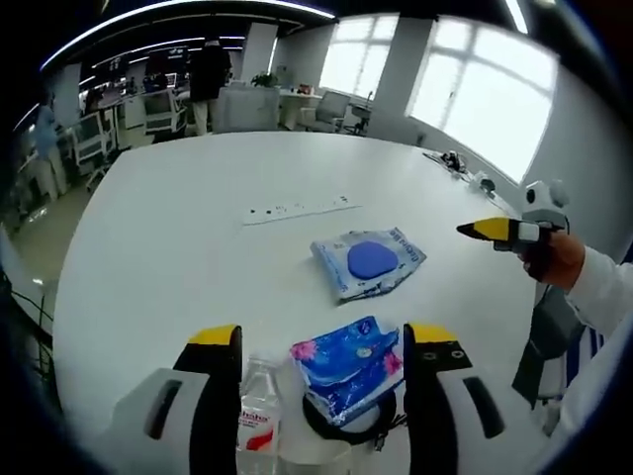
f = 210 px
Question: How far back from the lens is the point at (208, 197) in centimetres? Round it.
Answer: 41

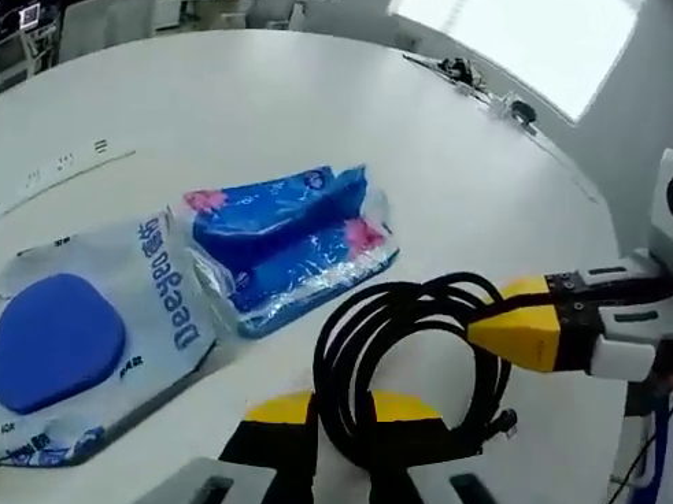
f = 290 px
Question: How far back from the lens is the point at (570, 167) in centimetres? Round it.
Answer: 87

